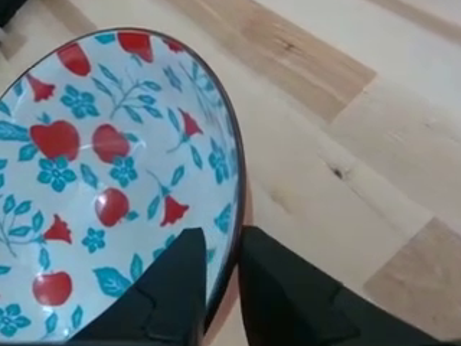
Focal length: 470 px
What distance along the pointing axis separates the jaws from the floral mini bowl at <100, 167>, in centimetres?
Roughly 6.1 cm.
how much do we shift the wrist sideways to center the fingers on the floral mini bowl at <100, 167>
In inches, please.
Approximately 1.6 in left.
